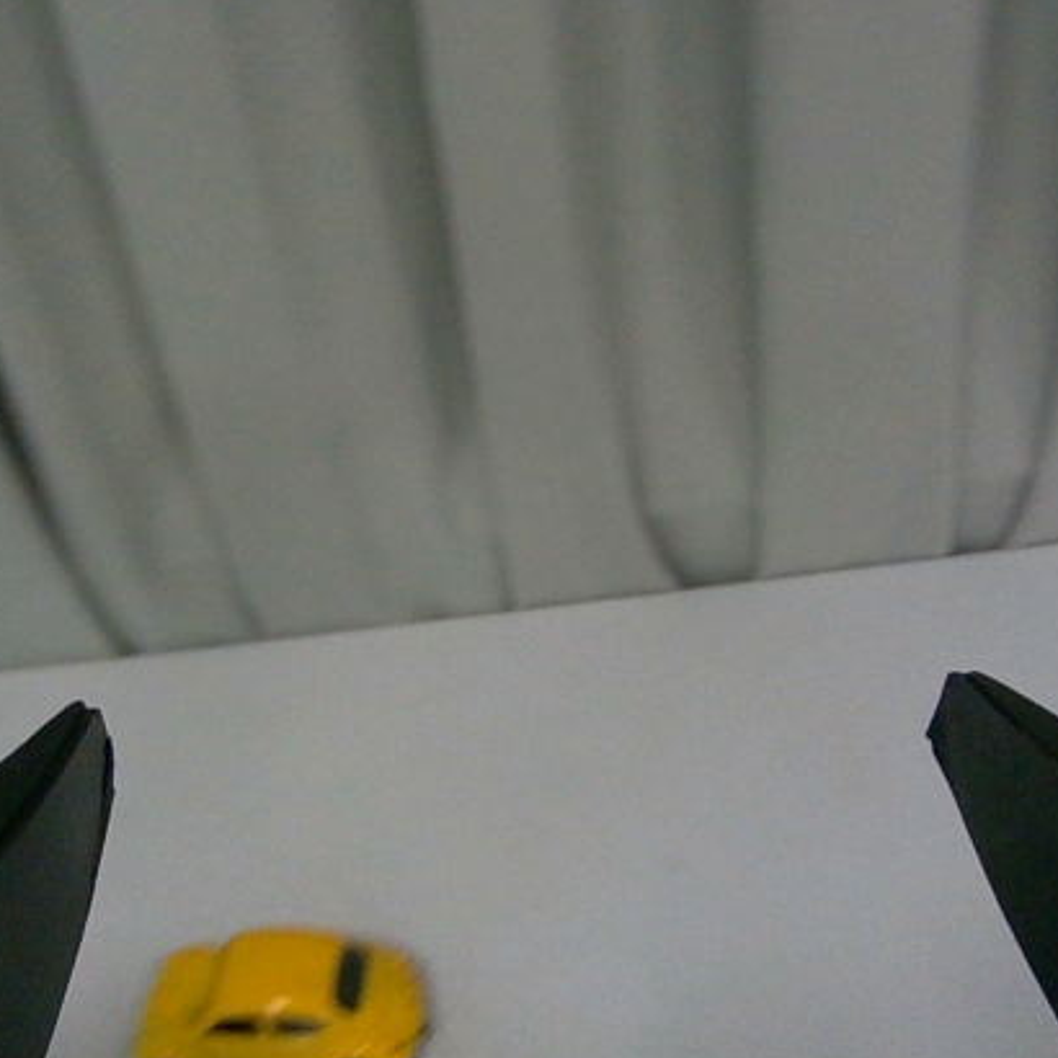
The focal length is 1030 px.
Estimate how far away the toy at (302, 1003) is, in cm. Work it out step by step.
Actual span ≈ 10.6 cm
Edge pixels: (146, 1010), (427, 998)
Apparent span = √((427 - 146)² + (1010 - 998)²) = 281 px
Distance from the camera = focal length × actual span / apparent span = 1030 × 10.6 / 281 = 38.9 cm
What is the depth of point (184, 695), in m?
0.569
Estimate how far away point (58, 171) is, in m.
0.443
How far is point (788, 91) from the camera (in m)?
0.386
